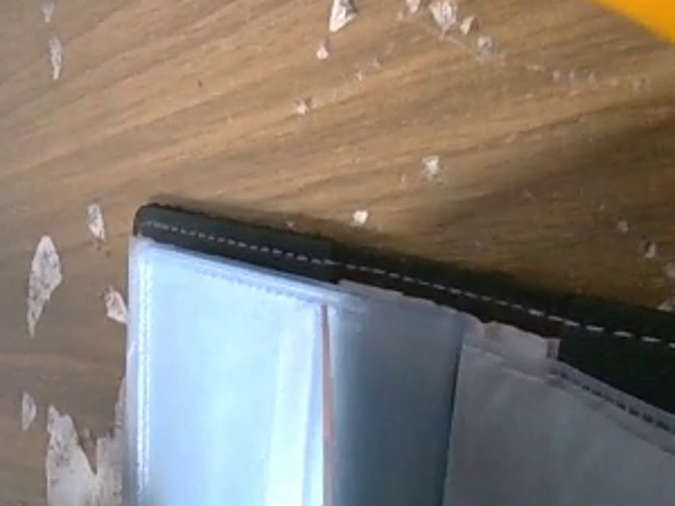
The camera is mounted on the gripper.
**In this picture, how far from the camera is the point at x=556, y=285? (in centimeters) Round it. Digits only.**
11

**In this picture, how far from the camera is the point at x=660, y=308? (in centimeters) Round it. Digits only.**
10

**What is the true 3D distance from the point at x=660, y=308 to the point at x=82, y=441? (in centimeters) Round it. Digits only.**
15

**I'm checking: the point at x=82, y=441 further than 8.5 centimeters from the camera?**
yep

